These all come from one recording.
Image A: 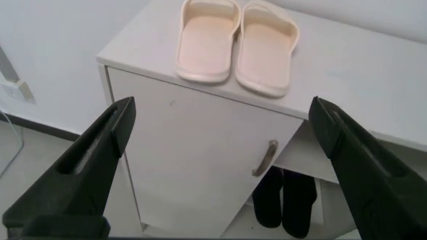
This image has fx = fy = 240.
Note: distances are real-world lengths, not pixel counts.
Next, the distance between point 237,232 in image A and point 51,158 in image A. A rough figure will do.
71 centimetres
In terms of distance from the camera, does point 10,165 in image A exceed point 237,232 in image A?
yes
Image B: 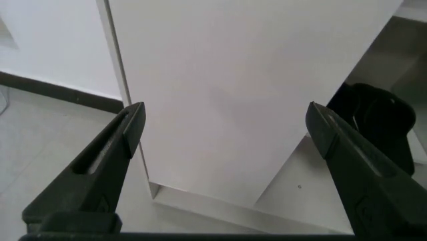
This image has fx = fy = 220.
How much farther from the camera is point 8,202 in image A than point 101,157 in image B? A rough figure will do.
72 centimetres
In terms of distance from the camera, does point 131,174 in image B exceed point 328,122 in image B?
yes
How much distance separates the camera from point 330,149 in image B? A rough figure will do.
10 centimetres
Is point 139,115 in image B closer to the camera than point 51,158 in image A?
yes
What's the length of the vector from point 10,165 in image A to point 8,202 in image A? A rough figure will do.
14 centimetres
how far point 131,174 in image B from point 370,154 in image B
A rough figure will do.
64 centimetres
